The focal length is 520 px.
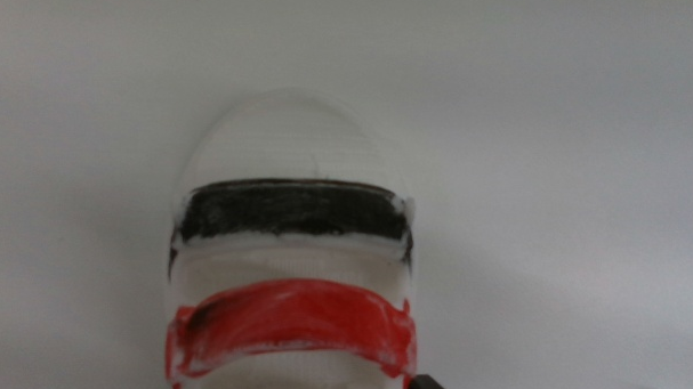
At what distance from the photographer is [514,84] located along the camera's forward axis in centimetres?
14.5

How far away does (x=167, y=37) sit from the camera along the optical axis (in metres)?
0.14

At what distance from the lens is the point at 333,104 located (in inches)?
5.64

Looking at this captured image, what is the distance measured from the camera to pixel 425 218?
148 millimetres

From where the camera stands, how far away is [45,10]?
139mm

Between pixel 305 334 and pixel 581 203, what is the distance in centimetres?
9.1

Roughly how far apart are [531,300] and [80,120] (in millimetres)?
137

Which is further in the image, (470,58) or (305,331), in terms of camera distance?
(470,58)

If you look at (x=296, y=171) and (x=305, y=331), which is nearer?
(x=305, y=331)

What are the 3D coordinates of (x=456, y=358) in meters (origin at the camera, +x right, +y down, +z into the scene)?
(0.032, 0.048, 0.153)

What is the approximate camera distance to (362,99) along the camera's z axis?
144mm

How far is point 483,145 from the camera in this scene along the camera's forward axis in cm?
14.6

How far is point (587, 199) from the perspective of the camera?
0.484ft

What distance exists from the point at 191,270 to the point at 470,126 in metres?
0.08

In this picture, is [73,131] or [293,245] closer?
[293,245]

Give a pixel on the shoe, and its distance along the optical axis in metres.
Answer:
(292, 254), 0.111 metres

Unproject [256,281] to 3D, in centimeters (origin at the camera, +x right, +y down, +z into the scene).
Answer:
(-1.9, 1.8, 11.0)

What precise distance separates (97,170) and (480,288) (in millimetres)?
113
